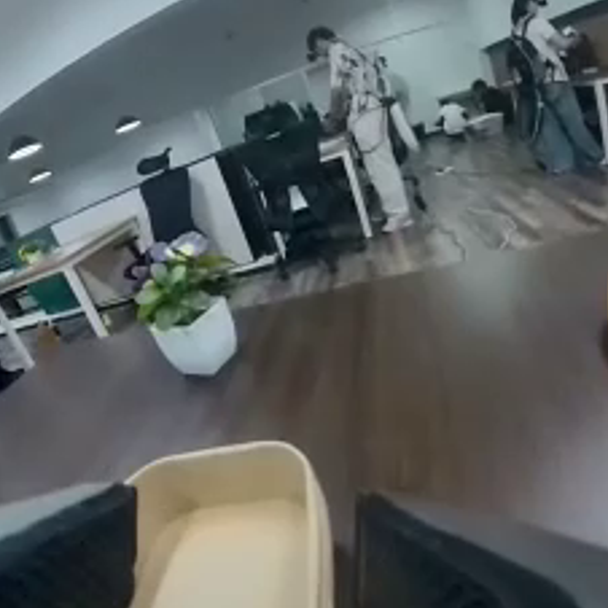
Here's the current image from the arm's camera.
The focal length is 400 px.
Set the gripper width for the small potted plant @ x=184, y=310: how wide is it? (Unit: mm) The small potted plant @ x=184, y=310 is roughly 94 mm across.
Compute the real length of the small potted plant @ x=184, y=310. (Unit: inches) A ruler laid along the small potted plant @ x=184, y=310 would read about 5.6 in.
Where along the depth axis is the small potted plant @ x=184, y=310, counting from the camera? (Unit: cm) The small potted plant @ x=184, y=310 sits 40.9 cm from the camera.
